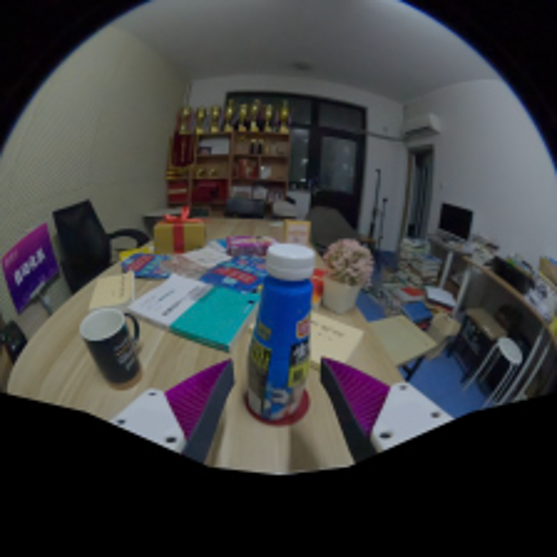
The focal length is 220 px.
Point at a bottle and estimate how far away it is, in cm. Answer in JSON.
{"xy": [282, 329], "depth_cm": 17.3}
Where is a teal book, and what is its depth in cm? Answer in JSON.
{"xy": [217, 317], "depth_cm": 41.1}
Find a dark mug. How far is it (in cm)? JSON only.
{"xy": [110, 344], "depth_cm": 20.0}
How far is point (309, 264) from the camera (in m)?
0.164
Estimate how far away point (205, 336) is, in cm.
35.3
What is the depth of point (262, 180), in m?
2.963
